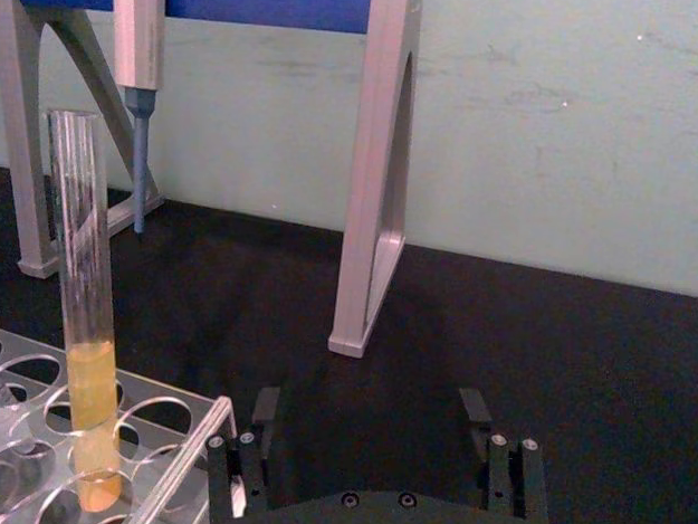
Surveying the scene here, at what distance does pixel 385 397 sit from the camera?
0.287 meters

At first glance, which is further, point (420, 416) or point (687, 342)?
point (687, 342)

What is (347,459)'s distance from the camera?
9.83 inches

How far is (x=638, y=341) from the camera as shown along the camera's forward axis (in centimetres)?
34.4

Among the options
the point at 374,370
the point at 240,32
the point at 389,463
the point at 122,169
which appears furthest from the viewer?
the point at 122,169

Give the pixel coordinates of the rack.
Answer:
[174,447]

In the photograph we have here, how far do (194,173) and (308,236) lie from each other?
0.498 feet

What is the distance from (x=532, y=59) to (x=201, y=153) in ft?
1.090

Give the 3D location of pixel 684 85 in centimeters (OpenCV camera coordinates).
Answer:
(25.1, -13.2, 32.7)

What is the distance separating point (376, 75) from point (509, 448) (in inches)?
8.04

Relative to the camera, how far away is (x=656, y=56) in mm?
322

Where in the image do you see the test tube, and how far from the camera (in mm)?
(85,275), 164 mm

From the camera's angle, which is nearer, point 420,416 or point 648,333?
point 420,416

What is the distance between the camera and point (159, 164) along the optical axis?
494 mm

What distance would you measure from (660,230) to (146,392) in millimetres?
418

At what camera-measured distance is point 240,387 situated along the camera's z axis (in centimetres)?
28.8

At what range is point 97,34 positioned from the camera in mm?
434

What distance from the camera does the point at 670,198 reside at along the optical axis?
0.368 metres

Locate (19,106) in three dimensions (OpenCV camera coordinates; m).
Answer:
(-0.245, -0.115, 0.324)
